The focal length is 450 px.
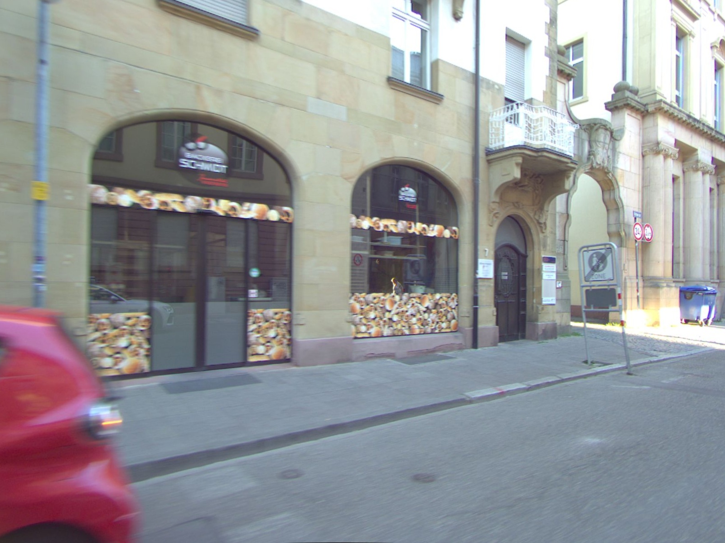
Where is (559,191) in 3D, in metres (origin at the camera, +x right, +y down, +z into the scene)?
(5.56, -2.17, 12.93)

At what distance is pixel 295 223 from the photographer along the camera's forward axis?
732cm

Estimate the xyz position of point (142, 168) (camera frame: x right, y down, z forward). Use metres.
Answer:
(-4.84, -2.19, 9.63)

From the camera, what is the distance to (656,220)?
15565 mm

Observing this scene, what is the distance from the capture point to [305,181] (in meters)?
7.38

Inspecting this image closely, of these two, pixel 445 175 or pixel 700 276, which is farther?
pixel 700 276

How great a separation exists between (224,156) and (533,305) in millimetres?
8343

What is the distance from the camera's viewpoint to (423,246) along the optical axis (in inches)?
453

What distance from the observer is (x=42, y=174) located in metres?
5.19

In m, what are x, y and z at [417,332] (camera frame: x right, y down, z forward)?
(1.10, 1.18, 9.08)

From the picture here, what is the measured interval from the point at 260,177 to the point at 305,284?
417 centimetres

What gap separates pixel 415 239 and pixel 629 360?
17.4ft

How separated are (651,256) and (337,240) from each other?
12901 mm

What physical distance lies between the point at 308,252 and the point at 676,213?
17.0 m

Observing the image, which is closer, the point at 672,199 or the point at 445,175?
the point at 445,175

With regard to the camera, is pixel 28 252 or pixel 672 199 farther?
pixel 672 199

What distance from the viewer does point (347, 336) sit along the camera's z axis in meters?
7.84

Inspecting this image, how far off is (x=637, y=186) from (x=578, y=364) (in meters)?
10.4

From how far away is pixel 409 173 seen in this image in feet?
33.8

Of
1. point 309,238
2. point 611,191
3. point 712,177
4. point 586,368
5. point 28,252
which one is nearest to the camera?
point 28,252

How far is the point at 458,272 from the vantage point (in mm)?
9850

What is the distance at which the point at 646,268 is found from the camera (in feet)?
51.3

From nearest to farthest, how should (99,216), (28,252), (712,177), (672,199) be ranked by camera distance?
(28,252) < (99,216) < (672,199) < (712,177)
